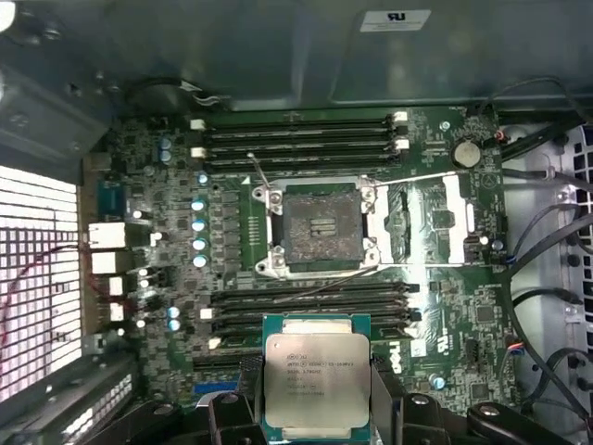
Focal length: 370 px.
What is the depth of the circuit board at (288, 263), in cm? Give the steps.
Actual size ≈ 25.6 cm
Edges: (167, 267), (505, 257)
Size in pixels = √((505 − 167)² + (267 − 257)²) = 338 px
Depth = focal length × actual size ÷ size in pixels = 370 × 25.6 ÷ 338 = 28.0 cm
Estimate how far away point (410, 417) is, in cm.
10.0
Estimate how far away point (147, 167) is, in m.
0.275
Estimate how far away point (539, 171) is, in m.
0.301
